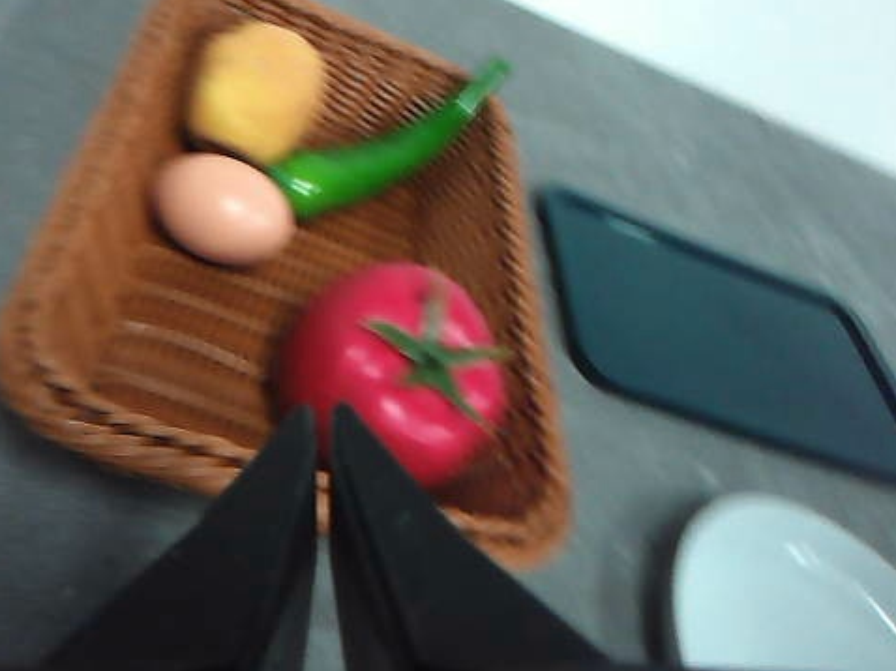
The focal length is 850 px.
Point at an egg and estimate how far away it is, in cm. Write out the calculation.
Position in the image: (222, 205)
Opposite edges: (154, 182), (289, 239)
Span in the image = √((289 − 154)² + (239 − 182)²) = 147 px
Real span ≈ 6.0 cm
Depth = focal length × real span ÷ span in the image = 850 × 6.0 ÷ 147 = 34.7 cm
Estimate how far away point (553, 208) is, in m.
0.54
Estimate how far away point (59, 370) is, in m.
0.24
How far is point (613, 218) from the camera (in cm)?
56.4
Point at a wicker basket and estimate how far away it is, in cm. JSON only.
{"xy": [85, 321], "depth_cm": 29.8}
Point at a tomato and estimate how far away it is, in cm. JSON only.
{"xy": [396, 372], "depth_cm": 28.4}
